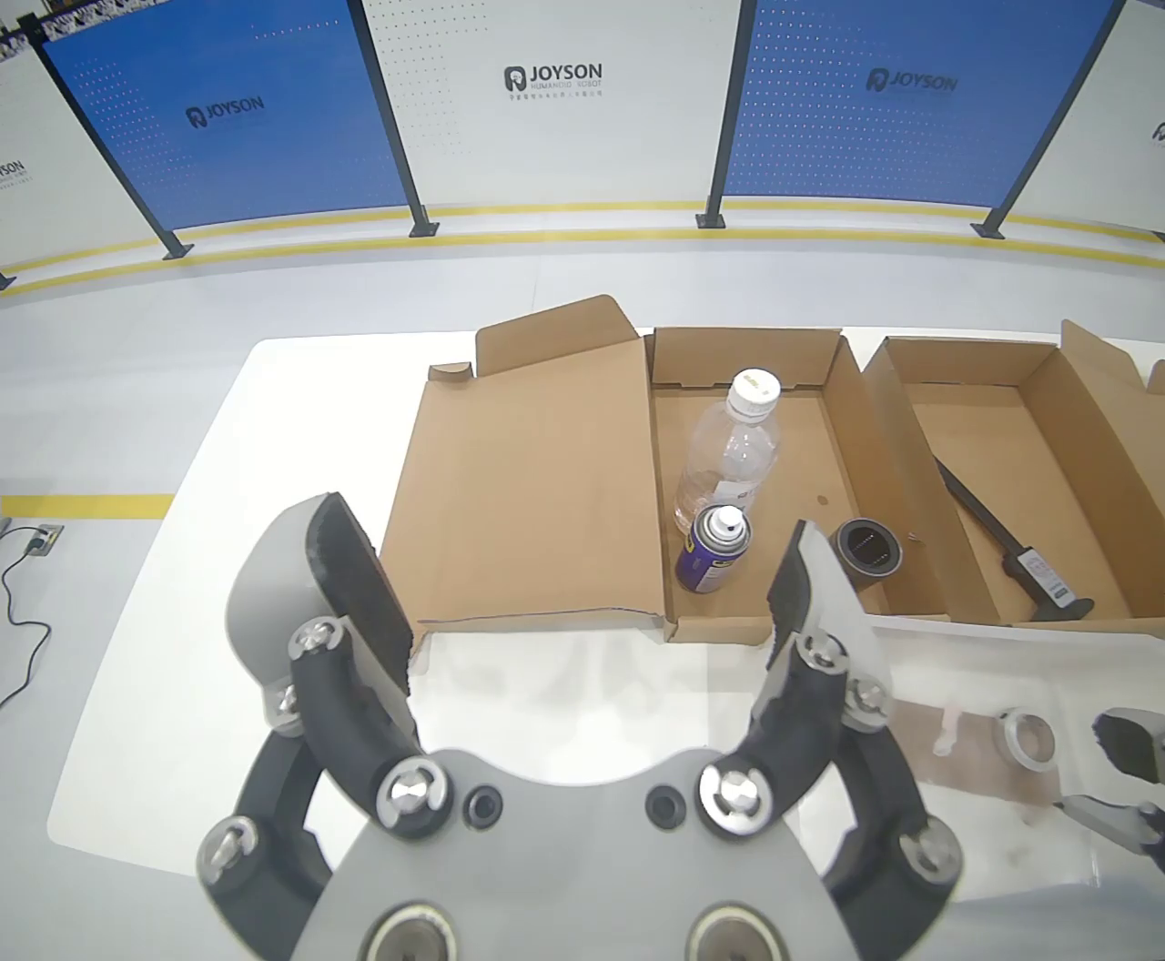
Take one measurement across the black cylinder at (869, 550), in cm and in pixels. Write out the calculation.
Physical span ≈ 5.1 cm
Edge pixels: (853, 518), (883, 579)
Span in the image = √((883 - 853)² + (579 - 518)²) = 68 px
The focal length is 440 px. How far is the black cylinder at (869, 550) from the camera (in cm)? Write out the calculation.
Distance = focal length · physical span / span in the image = 440 · 5.1 / 68 = 33.0 cm
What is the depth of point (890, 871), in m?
0.060
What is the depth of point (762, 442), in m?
0.300
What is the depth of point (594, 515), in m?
0.384
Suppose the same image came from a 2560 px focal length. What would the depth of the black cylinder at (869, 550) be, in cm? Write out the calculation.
Distance = focal length · physical span / span in the image = 2560 · 5.1 / 68 = 192.0 cm
